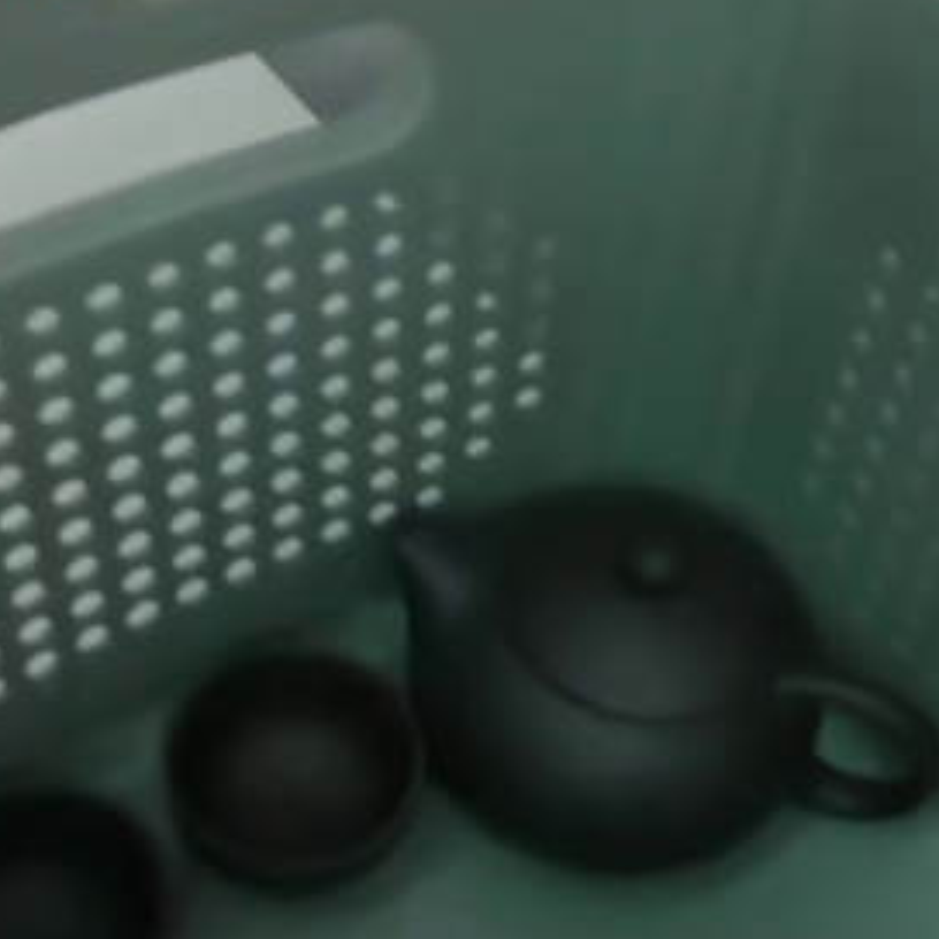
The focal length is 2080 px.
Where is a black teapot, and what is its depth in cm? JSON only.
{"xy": [623, 681], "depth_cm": 38.5}
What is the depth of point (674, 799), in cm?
39.0
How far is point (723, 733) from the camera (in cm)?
39.0
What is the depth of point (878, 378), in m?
0.384
